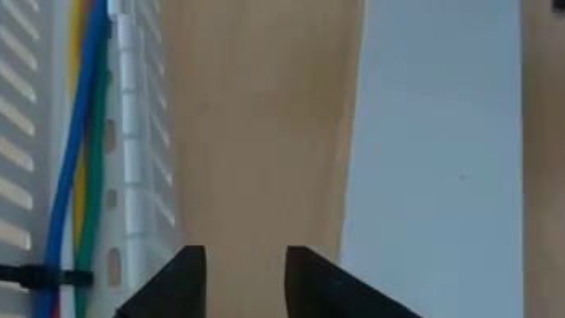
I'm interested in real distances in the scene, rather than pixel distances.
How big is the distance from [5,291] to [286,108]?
0.11 m

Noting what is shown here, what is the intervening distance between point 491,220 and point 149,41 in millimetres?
126

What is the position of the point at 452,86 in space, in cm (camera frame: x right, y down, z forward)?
(5.4, -2.4, 18.1)

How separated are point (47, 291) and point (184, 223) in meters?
0.05

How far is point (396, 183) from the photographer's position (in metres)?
0.17

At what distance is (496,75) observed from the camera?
182mm

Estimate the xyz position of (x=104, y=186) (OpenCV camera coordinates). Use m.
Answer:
(-0.065, 0.010, 0.184)

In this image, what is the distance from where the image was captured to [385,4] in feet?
0.65

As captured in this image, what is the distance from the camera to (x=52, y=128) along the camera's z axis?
196 mm

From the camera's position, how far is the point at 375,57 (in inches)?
7.41

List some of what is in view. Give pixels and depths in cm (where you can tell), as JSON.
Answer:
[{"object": "cables", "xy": [79, 126]}, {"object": "white slotted duct", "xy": [7, 94], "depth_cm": 18.0}]

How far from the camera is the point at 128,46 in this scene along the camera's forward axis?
0.16 m

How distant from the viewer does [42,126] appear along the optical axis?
193 millimetres

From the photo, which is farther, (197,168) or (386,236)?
(197,168)

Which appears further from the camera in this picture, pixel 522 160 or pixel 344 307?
pixel 522 160

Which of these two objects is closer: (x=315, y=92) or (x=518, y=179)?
(x=518, y=179)

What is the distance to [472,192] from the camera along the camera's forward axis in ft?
0.55

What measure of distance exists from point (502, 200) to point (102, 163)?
13.4 centimetres
